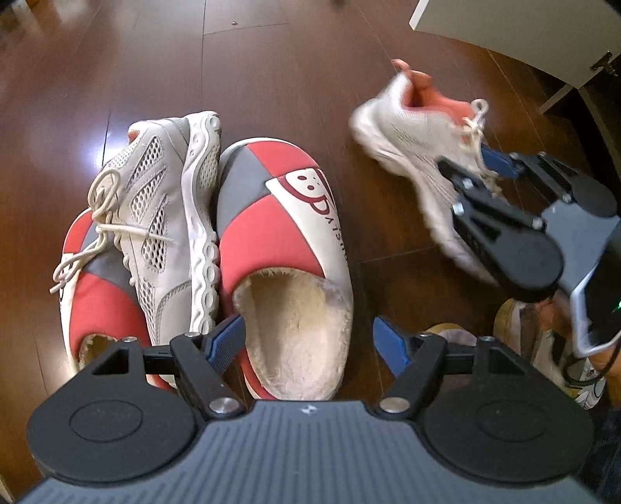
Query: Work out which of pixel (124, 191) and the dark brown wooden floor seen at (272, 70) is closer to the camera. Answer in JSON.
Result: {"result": "pixel (124, 191)"}
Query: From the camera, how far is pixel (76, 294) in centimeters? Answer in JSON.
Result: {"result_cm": 15.9}
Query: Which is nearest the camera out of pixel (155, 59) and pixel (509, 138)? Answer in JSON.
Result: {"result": "pixel (155, 59)"}
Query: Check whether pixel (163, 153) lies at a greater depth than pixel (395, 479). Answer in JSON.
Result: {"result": true}
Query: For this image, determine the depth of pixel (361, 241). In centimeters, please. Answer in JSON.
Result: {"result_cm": 30.5}
